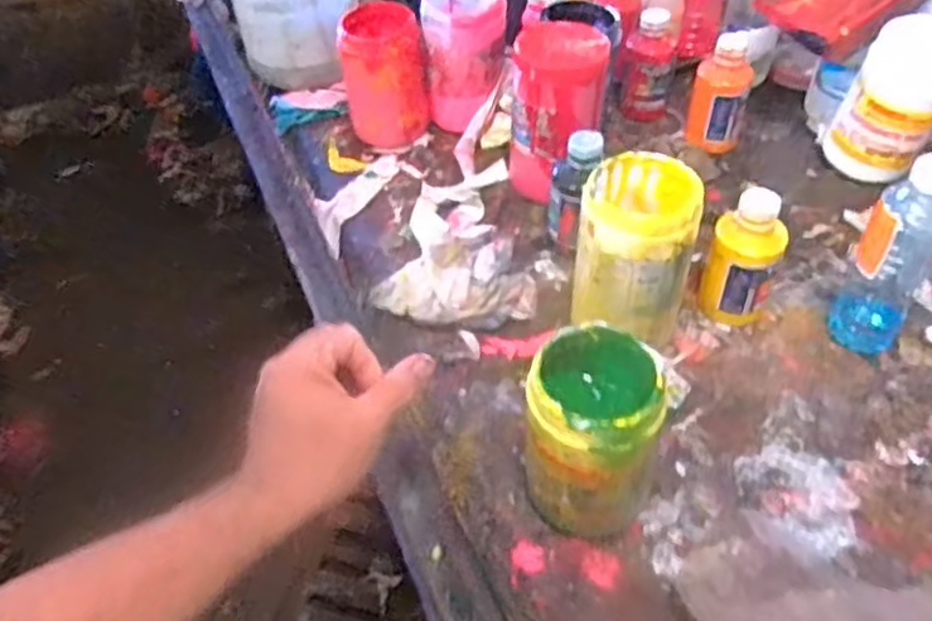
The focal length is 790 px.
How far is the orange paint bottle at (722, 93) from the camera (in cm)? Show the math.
Opposite edges: (737, 31), (706, 153)
Actual span ≈ 13.9 cm
Span in pixels = √((737 − 706)² + (153 − 31)²) = 126 px
Distance from the camera = focal length × actual span ÷ span in pixels = 790 × 13.9 ÷ 126 = 87.2 cm
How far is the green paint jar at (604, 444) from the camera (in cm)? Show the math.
Opposite edges: (596, 323), (596, 538)
Actual span ≈ 15.5 cm
Span in pixels = 538 − 323 = 215 px
Distance from the camera = focal length × actual span ÷ span in pixels = 790 × 15.5 ÷ 215 = 57.0 cm
